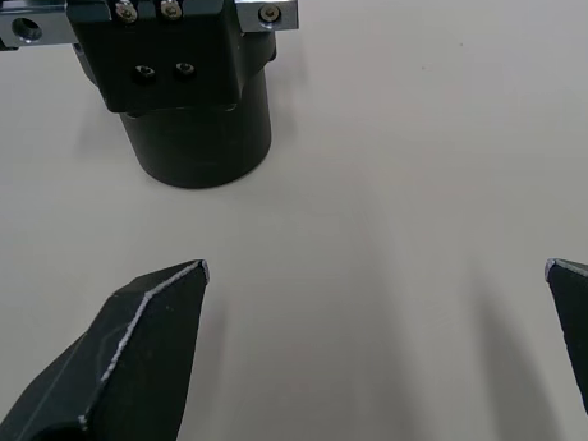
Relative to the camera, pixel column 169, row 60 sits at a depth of 117 mm.
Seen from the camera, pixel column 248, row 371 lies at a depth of 125 mm.
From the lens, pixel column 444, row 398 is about 119 mm away.
